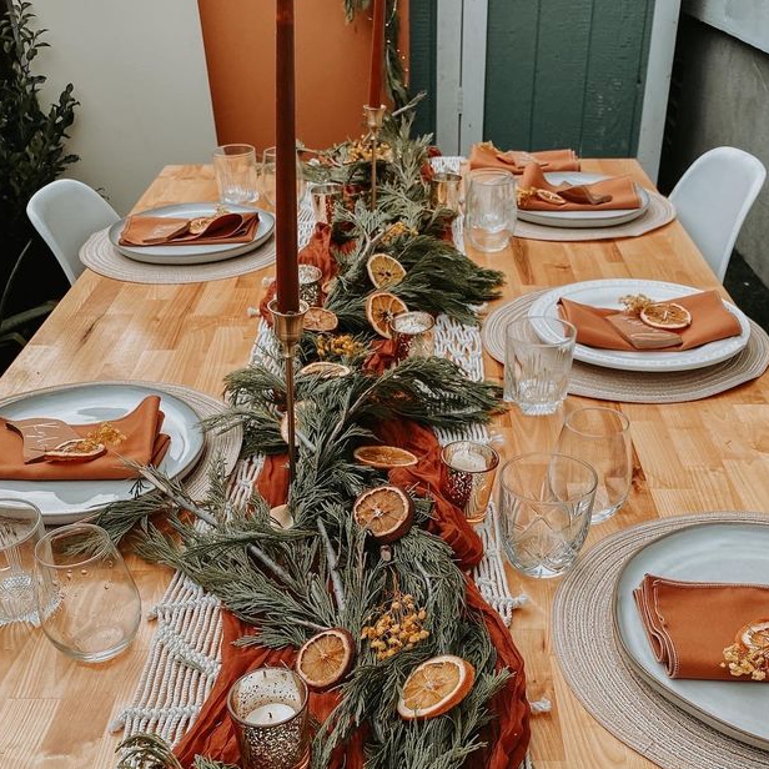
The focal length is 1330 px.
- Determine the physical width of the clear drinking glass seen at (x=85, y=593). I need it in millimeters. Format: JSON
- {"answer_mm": 82}
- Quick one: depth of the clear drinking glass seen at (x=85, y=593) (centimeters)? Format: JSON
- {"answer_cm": 112.1}
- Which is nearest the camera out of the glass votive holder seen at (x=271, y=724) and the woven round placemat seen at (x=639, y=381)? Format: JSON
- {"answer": "glass votive holder"}
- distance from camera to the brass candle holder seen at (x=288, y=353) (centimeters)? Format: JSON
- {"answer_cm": 112.6}
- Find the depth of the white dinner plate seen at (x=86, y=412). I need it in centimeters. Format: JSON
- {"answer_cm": 140.5}
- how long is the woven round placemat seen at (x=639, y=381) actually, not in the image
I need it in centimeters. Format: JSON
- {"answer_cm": 31.4}
